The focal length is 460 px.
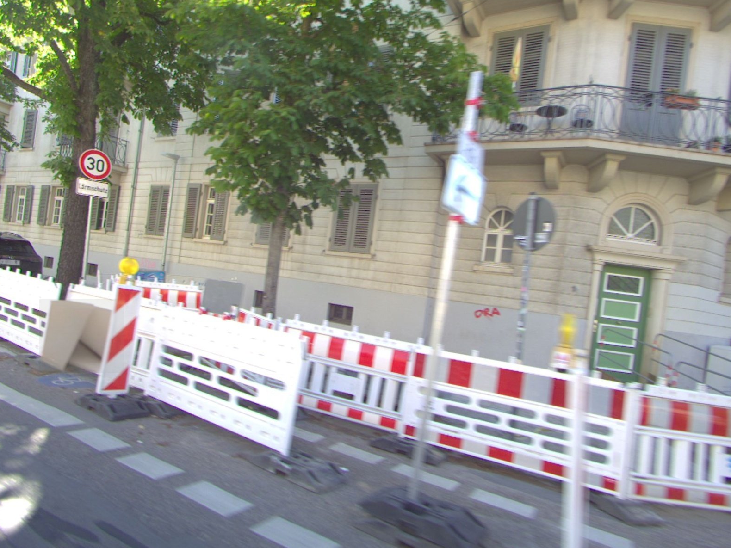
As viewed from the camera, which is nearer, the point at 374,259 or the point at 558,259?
the point at 558,259

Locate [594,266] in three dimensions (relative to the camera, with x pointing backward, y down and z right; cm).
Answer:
(-917, -13, 456)

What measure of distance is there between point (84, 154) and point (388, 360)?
26.3 ft

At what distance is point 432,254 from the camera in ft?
34.1

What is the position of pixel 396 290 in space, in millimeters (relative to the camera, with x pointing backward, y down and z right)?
(-10726, 371, 729)

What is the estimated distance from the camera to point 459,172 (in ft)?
9.57

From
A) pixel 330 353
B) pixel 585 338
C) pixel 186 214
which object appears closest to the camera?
pixel 330 353

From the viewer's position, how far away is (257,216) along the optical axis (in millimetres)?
7356

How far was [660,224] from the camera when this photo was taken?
9.31 m

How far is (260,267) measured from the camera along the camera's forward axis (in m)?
12.9

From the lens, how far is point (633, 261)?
9131mm

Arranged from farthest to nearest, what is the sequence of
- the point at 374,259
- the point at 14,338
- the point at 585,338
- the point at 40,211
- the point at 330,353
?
the point at 40,211
the point at 374,259
the point at 585,338
the point at 14,338
the point at 330,353

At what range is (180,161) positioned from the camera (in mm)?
14950

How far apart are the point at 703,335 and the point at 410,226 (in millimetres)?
6396

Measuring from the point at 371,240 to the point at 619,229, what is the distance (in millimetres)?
6044

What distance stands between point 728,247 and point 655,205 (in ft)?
8.41

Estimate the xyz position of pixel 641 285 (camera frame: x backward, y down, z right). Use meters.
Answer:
(-9.44, 0.23, 5.65)

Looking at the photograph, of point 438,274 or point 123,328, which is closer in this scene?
point 123,328

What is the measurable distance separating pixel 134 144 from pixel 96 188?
843 centimetres

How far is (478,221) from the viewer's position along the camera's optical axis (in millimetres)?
3218

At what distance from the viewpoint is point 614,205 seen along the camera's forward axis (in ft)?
30.3

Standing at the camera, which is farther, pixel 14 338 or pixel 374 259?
pixel 374 259

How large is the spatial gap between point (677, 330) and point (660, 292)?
2.59ft
